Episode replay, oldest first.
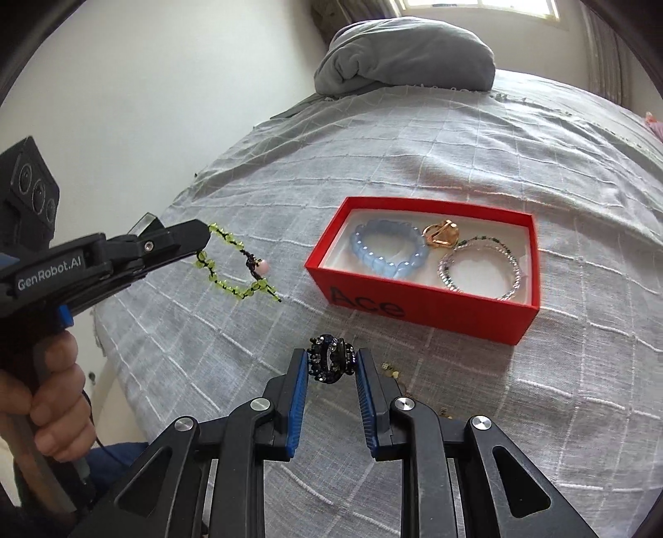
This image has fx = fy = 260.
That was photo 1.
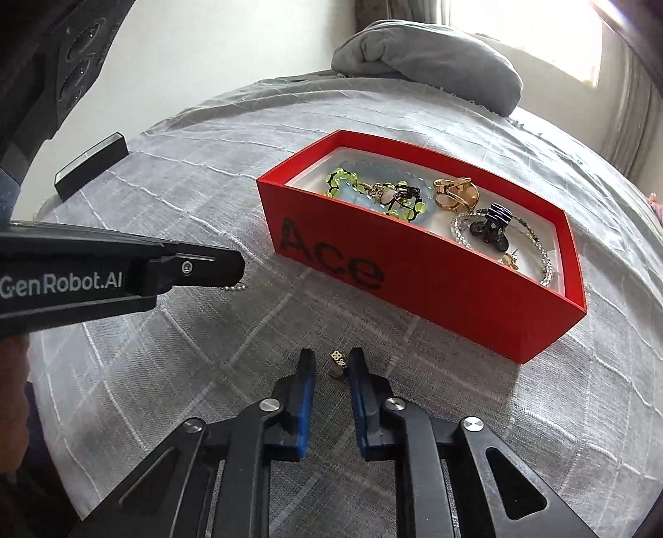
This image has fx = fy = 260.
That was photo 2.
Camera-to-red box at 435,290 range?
11.5 cm
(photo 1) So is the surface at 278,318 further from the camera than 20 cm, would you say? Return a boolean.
true
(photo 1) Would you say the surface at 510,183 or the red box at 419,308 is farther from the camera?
the surface at 510,183
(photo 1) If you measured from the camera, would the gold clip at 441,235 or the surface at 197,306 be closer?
the gold clip at 441,235
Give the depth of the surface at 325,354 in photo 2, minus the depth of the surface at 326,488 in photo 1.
-2.1 cm
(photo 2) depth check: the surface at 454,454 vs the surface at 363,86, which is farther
the surface at 363,86
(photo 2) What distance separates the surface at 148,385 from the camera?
11.5 cm
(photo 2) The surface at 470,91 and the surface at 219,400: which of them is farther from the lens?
the surface at 470,91
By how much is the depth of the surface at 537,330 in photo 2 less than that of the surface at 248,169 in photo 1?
42.1 cm
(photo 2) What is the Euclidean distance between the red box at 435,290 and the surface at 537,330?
5.7 cm
